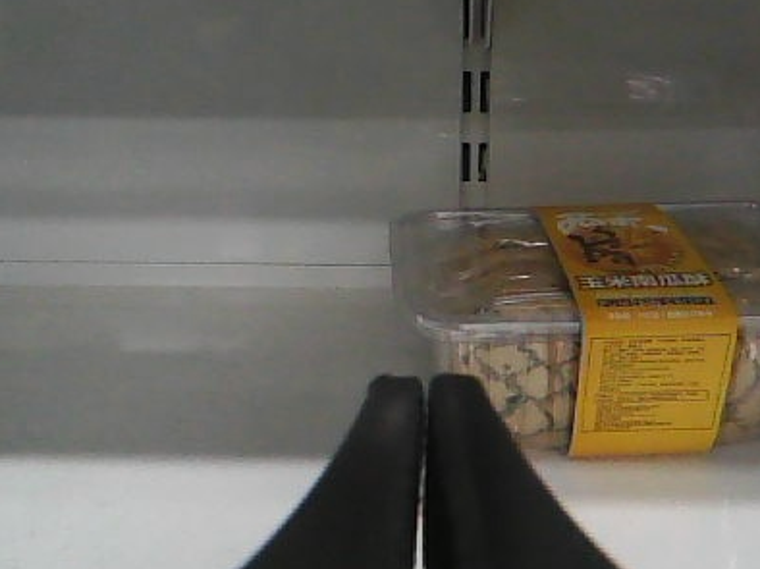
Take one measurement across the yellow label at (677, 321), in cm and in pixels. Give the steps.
Real size ≈ 7.2 cm
Edges: (583, 334), (738, 313)
Size in pixels = √((738 − 583)² + (334 − 313)²) = 156 px
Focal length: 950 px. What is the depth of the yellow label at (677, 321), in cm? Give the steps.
Distance = focal length × real size / size in pixels = 950 × 7.2 / 156 = 43.8 cm
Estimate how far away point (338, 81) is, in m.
0.622
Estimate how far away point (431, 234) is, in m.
0.551
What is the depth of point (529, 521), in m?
0.083
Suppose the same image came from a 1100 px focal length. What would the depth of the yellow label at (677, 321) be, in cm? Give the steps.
Distance = focal length × real size / size in pixels = 1100 × 7.2 / 156 = 50.8 cm
